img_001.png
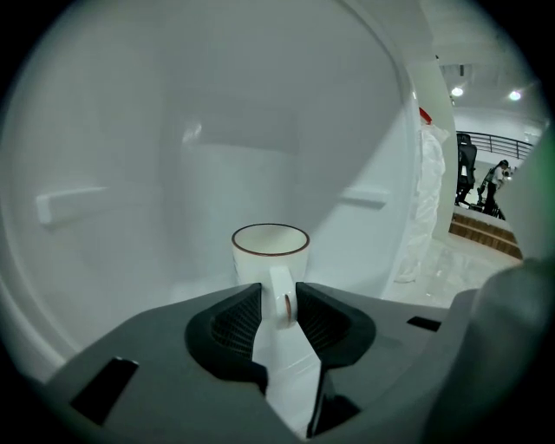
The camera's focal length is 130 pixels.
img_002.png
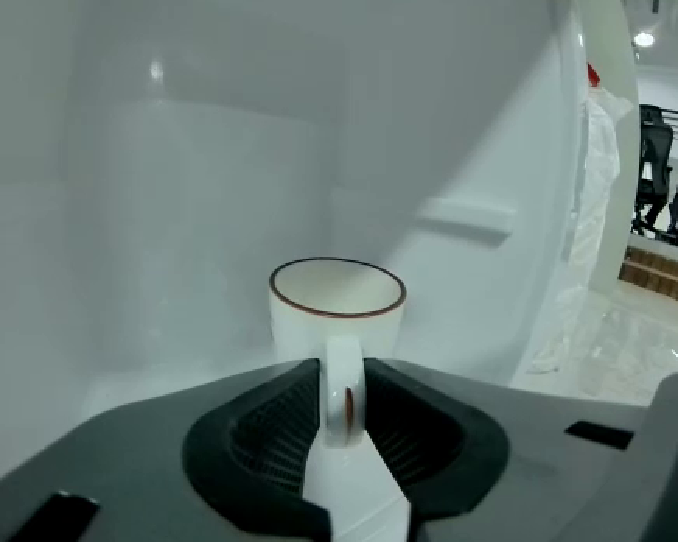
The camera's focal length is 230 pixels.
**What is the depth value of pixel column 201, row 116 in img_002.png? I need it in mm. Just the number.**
126

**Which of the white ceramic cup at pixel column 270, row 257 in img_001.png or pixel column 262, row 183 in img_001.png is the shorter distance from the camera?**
white ceramic cup at pixel column 270, row 257 in img_001.png

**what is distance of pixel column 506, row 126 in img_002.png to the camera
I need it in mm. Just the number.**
85

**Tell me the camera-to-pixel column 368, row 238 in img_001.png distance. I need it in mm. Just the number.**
124

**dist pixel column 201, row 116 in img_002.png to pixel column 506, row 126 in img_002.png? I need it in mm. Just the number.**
184

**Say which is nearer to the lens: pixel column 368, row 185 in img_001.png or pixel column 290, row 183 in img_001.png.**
pixel column 368, row 185 in img_001.png

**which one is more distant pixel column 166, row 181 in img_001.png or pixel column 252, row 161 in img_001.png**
pixel column 252, row 161 in img_001.png

